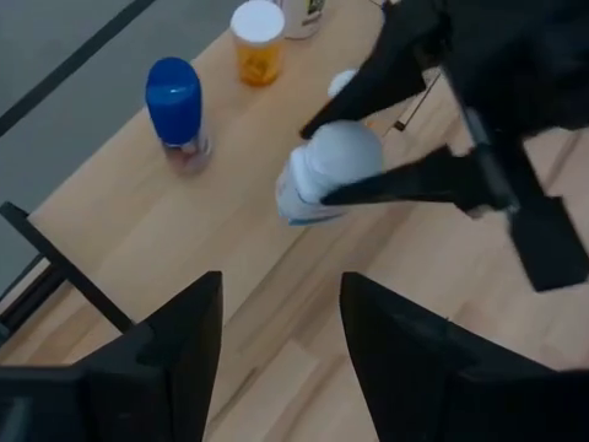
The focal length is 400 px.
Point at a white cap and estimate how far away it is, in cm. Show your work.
Location: (258, 25)
Edges: (231, 22), (284, 22)
Apparent span = 284 - 231 = 53 px
Physical span: about 4.4 cm
Distance from the camera = focal length * physical span / apparent span = 400 * 4.4 / 53 = 33.2 cm
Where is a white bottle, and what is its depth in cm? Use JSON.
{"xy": [338, 160], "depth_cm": 20.9}
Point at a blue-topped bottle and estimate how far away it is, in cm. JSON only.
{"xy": [173, 91], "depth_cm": 28.2}
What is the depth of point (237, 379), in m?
0.444
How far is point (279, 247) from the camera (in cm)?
34.0
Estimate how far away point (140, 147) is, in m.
0.370
